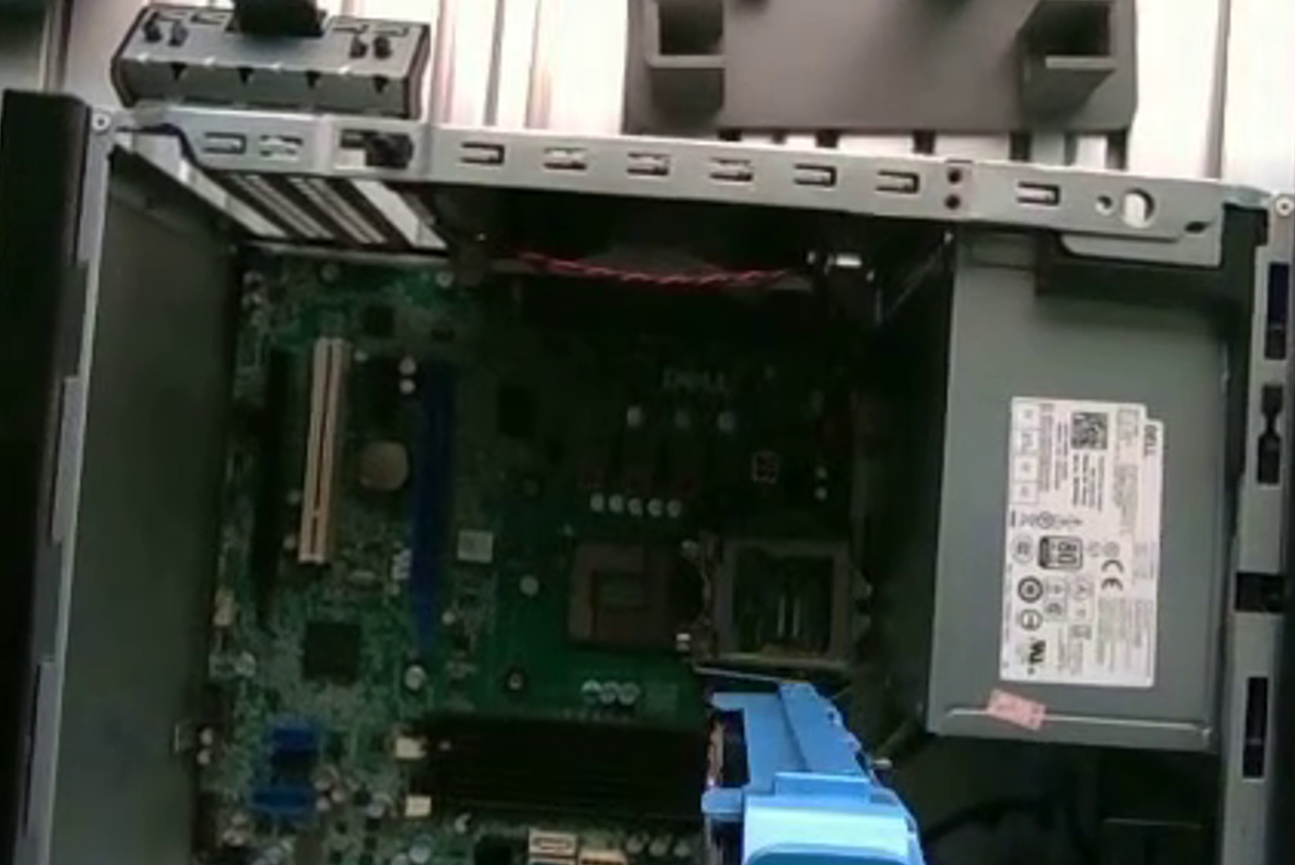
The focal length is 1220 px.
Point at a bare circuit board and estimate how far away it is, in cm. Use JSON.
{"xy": [530, 500], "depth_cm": 47.0}
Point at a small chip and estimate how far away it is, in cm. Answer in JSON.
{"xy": [333, 644], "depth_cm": 46.5}
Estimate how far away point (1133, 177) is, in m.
0.323
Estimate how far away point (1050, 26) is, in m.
0.465
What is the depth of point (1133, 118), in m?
0.496
